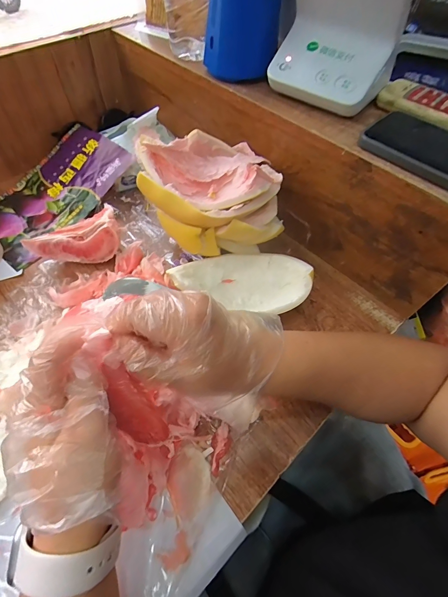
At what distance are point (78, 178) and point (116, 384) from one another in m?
0.372

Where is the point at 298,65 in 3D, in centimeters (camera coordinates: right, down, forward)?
(8.0, -25.2, 32.6)

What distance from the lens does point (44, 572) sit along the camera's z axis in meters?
0.166

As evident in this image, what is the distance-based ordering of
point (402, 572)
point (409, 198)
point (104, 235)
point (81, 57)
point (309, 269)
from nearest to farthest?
1. point (402, 572)
2. point (409, 198)
3. point (309, 269)
4. point (104, 235)
5. point (81, 57)

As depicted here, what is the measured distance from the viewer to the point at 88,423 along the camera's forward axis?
180 mm

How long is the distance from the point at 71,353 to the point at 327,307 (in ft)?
0.958

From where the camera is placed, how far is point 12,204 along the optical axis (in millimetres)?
454

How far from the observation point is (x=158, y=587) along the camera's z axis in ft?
0.764

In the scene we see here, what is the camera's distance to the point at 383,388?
0.258 metres

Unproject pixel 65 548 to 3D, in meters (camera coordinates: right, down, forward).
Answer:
(-0.089, 0.141, 0.169)

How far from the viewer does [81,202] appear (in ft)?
1.434

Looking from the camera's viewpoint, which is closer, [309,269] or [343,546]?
[343,546]

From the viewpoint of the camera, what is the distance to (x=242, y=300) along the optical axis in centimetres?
36.3

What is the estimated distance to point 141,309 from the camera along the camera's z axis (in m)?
0.190

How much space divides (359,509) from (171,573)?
321 mm

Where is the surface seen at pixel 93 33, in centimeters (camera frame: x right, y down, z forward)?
(-19.4, -39.5, 44.9)

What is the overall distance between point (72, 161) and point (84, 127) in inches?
2.91

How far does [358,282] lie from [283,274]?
106 mm

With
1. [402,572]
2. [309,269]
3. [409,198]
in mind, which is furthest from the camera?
[309,269]

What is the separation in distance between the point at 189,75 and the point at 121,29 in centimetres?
17.6

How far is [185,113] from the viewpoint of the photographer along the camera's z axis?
1.485 feet

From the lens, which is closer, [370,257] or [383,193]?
[383,193]

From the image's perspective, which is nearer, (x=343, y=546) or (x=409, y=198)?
(x=343, y=546)
